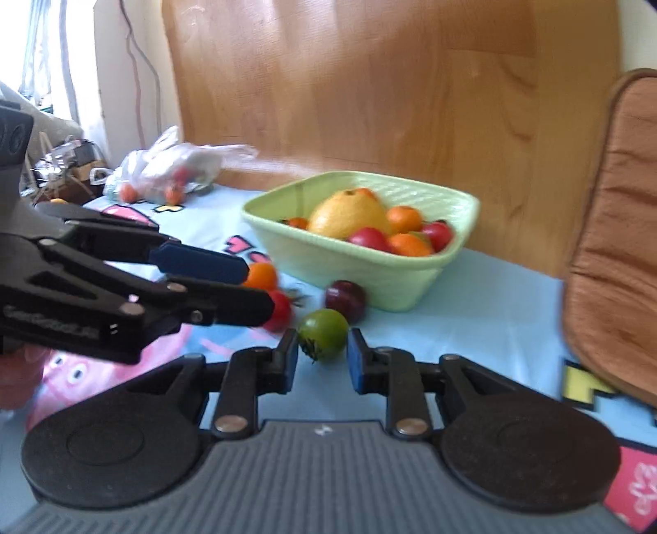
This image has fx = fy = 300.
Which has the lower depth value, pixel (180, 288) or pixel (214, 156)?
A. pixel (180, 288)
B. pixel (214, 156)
A
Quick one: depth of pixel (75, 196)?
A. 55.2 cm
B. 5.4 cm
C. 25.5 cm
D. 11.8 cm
A
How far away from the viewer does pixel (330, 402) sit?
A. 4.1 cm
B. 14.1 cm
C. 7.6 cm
B
